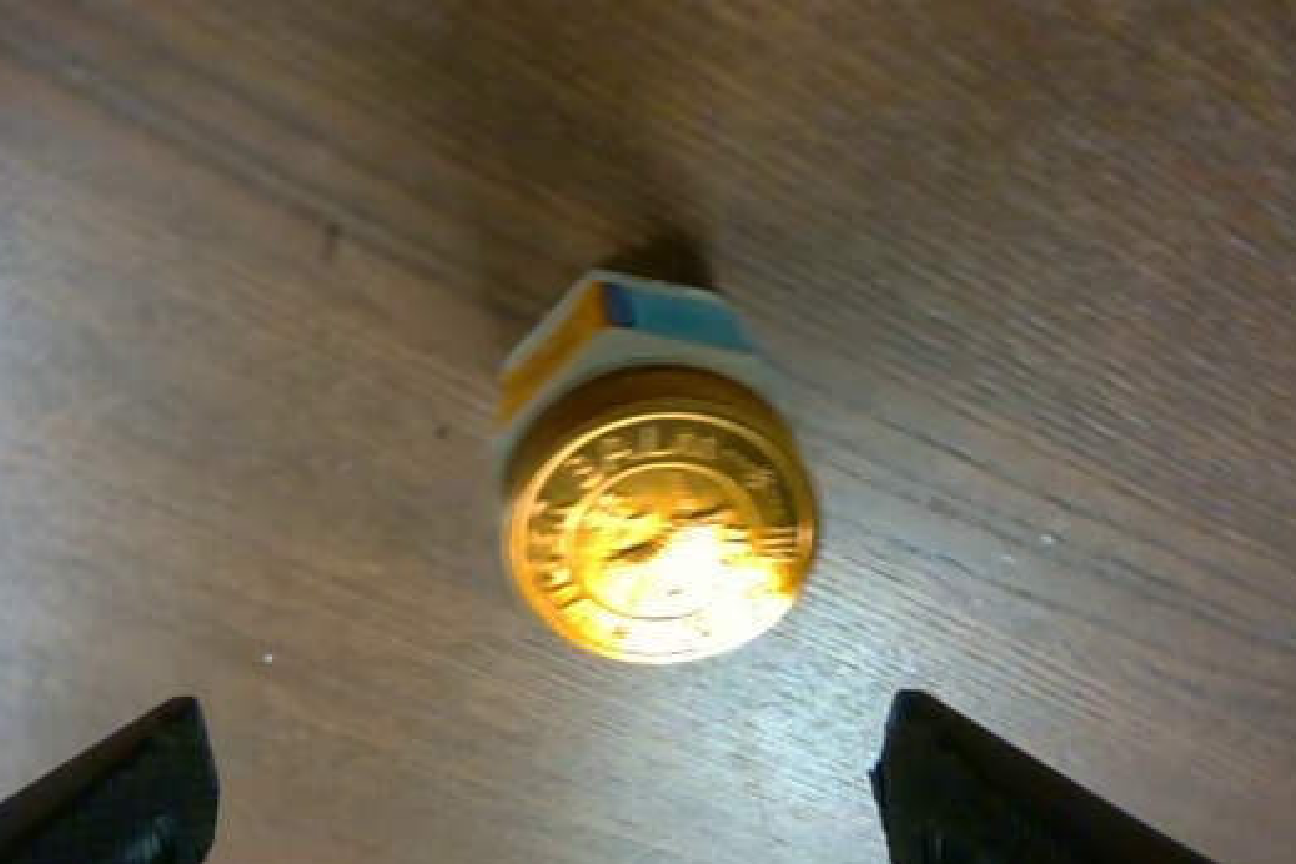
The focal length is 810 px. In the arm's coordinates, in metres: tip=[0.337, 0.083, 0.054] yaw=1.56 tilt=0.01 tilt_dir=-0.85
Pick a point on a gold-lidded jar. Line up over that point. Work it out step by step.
Gold-lidded jar: at (660, 510)
Where the gripper would land: (554, 479)
Error right in the picture ≈ 0.012 m
Error up in the picture ≈ 0.025 m, ignoring height (the point only appears below the landing spot because of the viewpoint)
Picture right, in the arm's axes = (cos(yaw), sin(yaw)) = (cos(1.56), sin(1.56)) = (0.011, 1.000)
Picture up, in the arm's axes = (-sin(yaw), cos(yaw)) = (-1.000, 0.011)
Move = error right × picture right + error up × picture up = 0.012 × (0.011, 1.000) + 0.025 × (-1.000, 0.011) = (-0.025, 0.012) m
Target = tip + move = (0.337, 0.083) + (-0.025, 0.012) = (0.312, 0.095) m
Distance to move = √((-0.025)² + 0.012²) = 0.028 m
Lined up before the move (within 0.02 m)? 0.028 ≥ 0.02, so no
